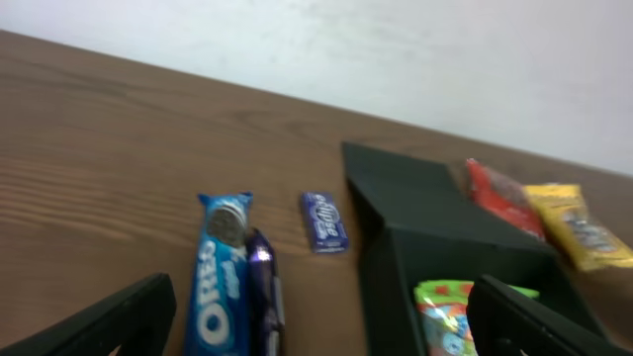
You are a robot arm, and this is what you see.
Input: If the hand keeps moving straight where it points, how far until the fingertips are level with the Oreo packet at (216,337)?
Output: 8.6 centimetres
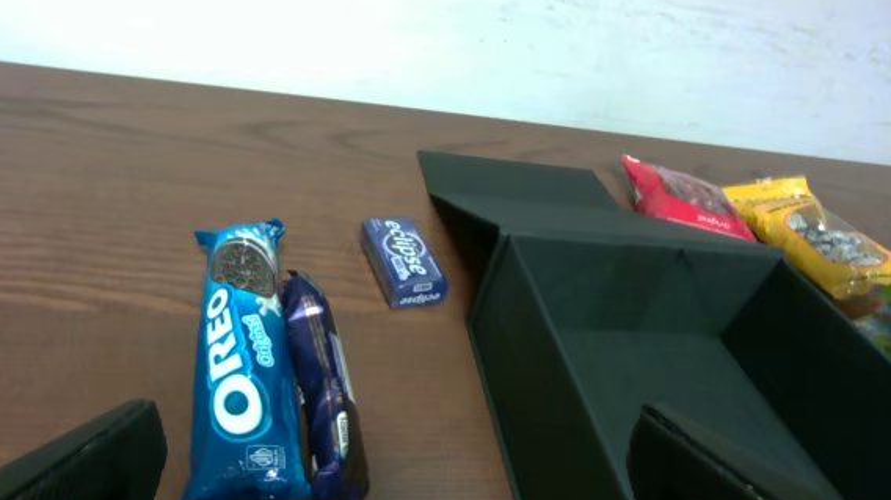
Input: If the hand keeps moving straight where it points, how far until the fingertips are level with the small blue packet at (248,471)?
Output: 7.7 centimetres
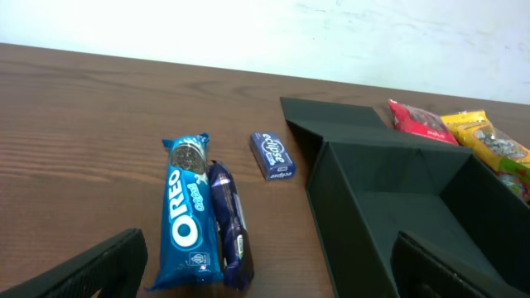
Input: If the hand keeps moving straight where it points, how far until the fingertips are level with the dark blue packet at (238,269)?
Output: 8.3 centimetres
